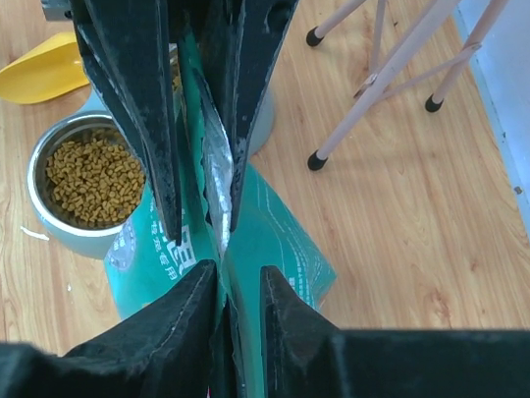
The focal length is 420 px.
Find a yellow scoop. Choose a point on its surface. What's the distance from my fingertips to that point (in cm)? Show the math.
Where the fingertips would meet: pixel (237, 271), depth ≈ 14.9 cm
Yellow scoop: pixel (42, 75), depth ≈ 46.1 cm
Forward = object depth − fingertip depth = 46.1 − 14.9 = 31.2 cm
Right of the fingertips ≈ -22.7 cm
Down from the fingertips ≈ -17.8 cm
Straight-line distance = √(forward² + right² + down²) = √(31.2² + (-22.7)² + (-17.8)²) = 42.5 cm
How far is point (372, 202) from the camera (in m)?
0.525
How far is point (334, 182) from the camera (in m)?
0.523
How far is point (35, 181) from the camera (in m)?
0.425
